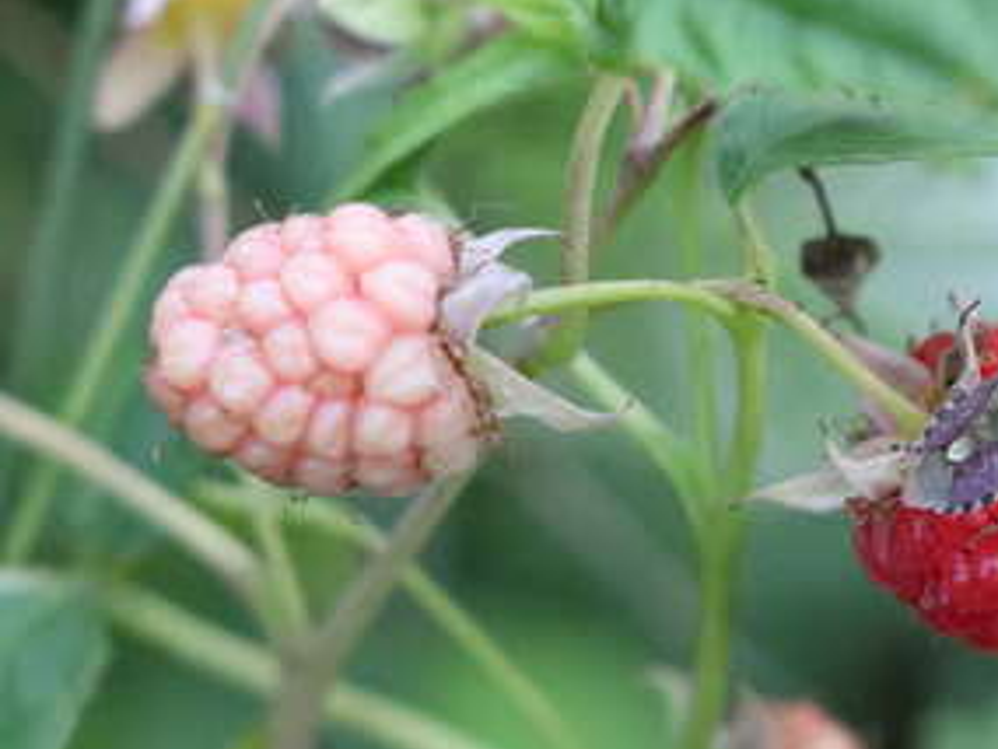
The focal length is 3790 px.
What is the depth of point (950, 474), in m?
0.166
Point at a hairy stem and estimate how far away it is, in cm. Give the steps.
Location: (723, 309)
Edge pixels: (495, 313), (922, 411)
Size in the image = √((922 − 495)² + (411 − 313)²) = 438 px
True size ≈ 1.9 cm
Distance = focal length × true size ÷ size in the image = 3790 × 1.9 ÷ 438 = 16.4 cm
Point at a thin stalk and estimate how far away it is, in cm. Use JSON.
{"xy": [351, 712], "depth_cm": 20.7}
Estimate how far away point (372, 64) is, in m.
0.190
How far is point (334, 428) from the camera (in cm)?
15.9
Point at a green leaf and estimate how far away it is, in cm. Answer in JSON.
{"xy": [978, 134], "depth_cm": 16.8}
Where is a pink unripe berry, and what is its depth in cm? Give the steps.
Location: (320, 355)
Edge pixels: (152, 320), (481, 397)
Size in the image = √((481 − 152)² + (397 − 320)²) = 338 px
True size ≈ 1.4 cm
Distance = focal length × true size ÷ size in the image = 3790 × 1.4 ÷ 338 = 15.7 cm
